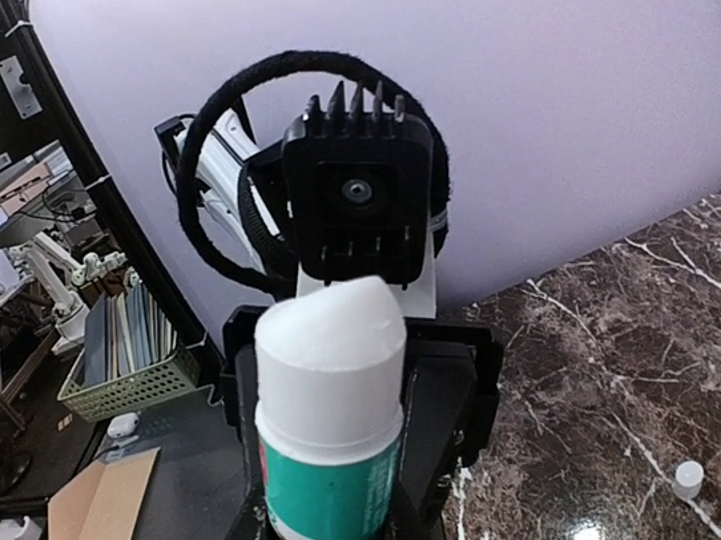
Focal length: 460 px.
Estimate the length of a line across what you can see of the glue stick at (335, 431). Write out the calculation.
Real size ≈ 2.0 cm
Opposite edges: (258, 431), (399, 431)
Size in the image = 399 − 258 = 141 px
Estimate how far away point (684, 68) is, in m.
0.493
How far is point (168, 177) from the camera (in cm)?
56.4
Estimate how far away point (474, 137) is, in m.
0.553
